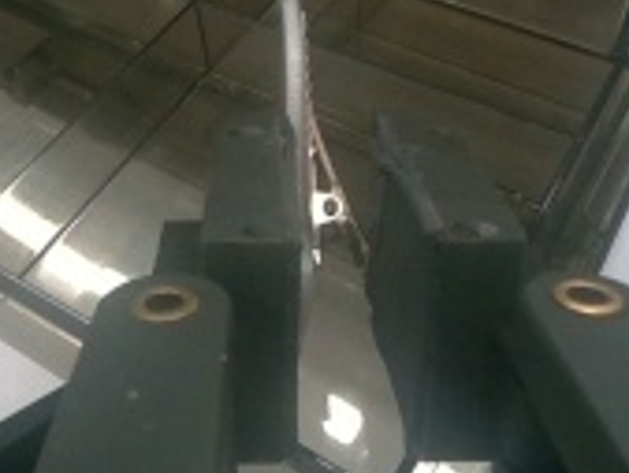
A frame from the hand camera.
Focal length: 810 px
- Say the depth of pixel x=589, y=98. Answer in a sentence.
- The depth of pixel x=589, y=98 is 4.4 inches.
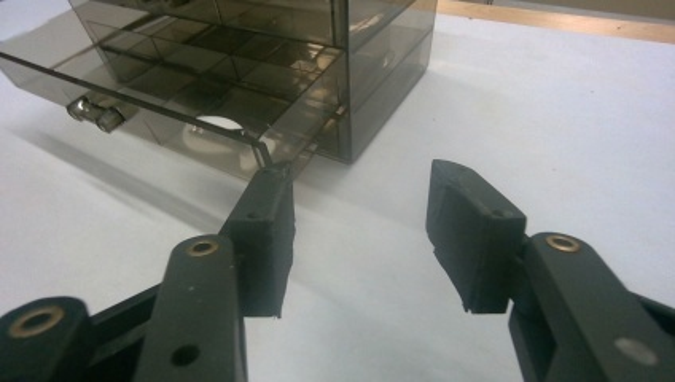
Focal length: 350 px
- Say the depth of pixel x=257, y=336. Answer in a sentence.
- The depth of pixel x=257, y=336 is 5.7 inches.
